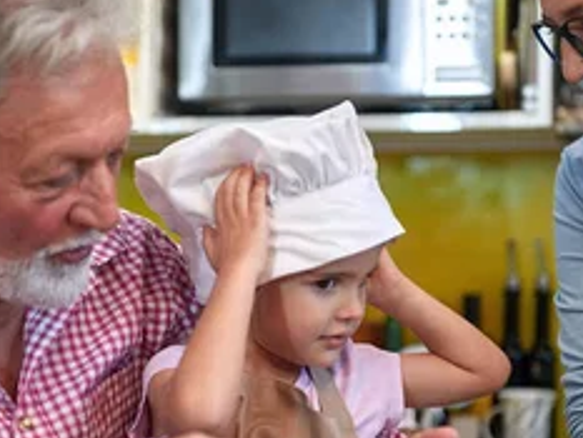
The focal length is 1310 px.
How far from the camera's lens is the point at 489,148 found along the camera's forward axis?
3.28m

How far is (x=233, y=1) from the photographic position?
292 cm

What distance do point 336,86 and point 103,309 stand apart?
1343 millimetres

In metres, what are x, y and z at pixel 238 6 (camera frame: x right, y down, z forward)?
(-0.12, -0.47, 2.92)

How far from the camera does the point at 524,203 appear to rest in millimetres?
3300

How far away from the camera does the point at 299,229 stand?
1.68 m

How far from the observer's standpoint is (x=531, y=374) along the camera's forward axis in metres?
3.13

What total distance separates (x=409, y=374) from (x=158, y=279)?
0.43 metres

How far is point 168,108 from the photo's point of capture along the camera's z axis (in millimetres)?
3033

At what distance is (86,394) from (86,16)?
435 mm

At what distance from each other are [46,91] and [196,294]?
17.5 inches

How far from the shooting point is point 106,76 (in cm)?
143

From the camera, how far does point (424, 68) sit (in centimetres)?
284

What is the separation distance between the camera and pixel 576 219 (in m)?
1.75

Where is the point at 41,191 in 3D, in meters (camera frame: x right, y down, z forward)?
(-0.27, -0.03, 1.41)

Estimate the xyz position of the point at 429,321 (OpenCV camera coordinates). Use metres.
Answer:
(0.20, 0.15, 1.91)

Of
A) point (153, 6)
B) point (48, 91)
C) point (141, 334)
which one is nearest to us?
point (48, 91)

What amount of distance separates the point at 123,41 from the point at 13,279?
0.96 feet

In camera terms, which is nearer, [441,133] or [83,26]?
[83,26]

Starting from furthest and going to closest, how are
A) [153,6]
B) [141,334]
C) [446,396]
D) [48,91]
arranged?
[153,6], [446,396], [141,334], [48,91]

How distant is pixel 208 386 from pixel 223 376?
0.9 inches

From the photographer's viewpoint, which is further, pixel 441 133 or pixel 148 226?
pixel 441 133
